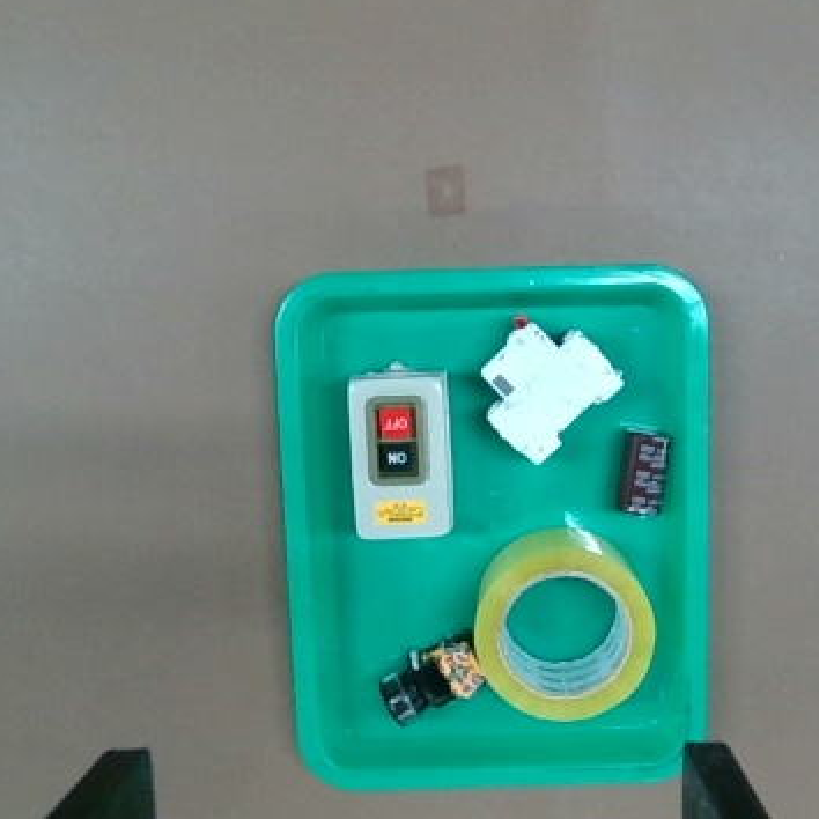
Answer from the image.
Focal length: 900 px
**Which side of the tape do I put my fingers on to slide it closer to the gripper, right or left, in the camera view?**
Right.

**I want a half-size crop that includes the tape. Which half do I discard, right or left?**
Left.

